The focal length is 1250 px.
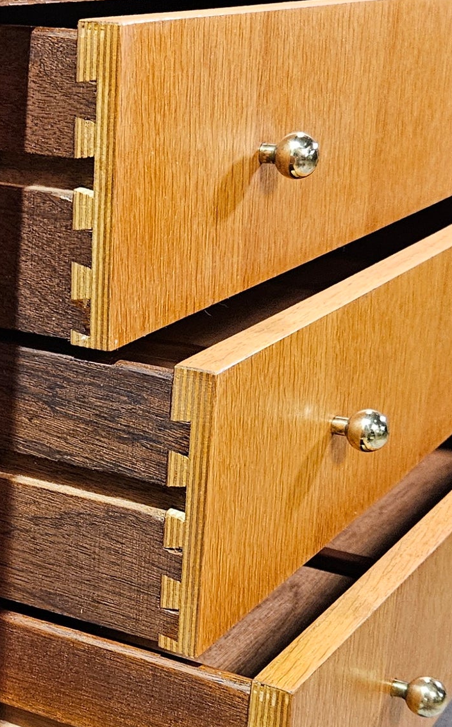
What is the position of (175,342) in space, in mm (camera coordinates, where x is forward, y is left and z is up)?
(670, 27, 11)

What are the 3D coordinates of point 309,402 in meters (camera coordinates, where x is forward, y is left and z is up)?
(0.66, -0.04, -0.02)

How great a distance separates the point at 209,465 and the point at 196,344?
119 millimetres

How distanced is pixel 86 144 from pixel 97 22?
51 mm

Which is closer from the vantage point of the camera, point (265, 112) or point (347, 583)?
point (265, 112)

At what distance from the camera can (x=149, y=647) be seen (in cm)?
64

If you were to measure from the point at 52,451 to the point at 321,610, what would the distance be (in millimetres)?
269

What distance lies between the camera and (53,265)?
56cm

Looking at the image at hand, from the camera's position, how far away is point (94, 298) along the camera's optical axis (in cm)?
55

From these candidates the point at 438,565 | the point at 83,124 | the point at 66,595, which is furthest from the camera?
the point at 438,565

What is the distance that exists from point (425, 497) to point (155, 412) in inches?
20.5

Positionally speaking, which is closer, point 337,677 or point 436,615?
point 337,677

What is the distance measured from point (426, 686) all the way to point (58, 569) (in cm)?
24

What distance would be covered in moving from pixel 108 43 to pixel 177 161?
74 millimetres

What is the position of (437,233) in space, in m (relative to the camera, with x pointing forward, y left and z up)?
(0.87, -0.15, 0.09)

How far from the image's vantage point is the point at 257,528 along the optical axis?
2.08 ft

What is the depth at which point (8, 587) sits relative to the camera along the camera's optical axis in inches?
25.2

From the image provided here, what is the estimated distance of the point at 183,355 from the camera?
647mm

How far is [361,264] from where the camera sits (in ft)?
3.17

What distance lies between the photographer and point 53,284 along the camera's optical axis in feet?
1.86

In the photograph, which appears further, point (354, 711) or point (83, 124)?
point (354, 711)

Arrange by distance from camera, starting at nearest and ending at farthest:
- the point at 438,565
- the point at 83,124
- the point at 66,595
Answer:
the point at 83,124 → the point at 66,595 → the point at 438,565

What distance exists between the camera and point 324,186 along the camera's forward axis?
71 cm
